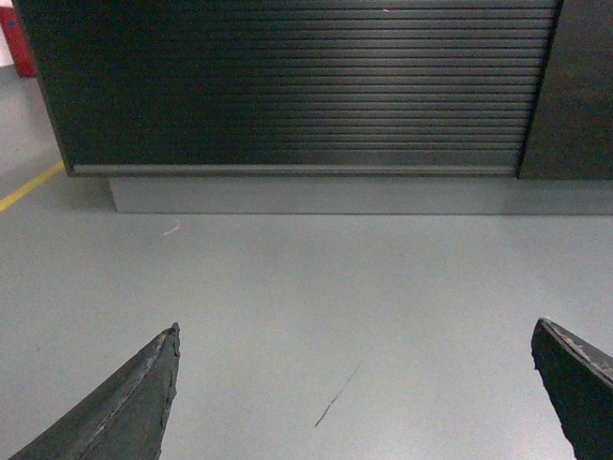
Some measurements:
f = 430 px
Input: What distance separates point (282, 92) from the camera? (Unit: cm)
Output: It's roughly 114.4 centimeters from the lens.
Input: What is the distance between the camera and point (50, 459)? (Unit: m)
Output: 0.065 meters, roughly.
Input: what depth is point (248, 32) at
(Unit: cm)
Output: It's roughly 108.1 centimeters from the lens.
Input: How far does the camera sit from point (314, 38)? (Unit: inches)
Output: The camera is 42.5 inches from point (314, 38).
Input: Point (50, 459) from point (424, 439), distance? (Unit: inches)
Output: Somewhere around 29.1 inches.
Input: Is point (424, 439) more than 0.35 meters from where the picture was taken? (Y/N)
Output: Y.
